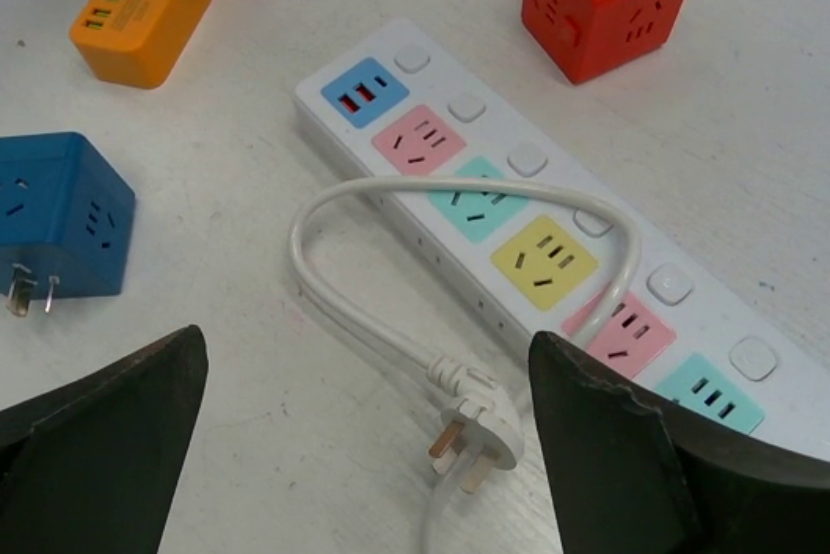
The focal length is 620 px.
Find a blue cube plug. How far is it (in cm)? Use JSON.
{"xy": [36, 220], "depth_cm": 26.2}
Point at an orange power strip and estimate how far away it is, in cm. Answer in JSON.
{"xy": [131, 33], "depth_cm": 34.3}
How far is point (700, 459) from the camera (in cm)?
7.5
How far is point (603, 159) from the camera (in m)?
0.32
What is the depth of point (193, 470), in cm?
27.1
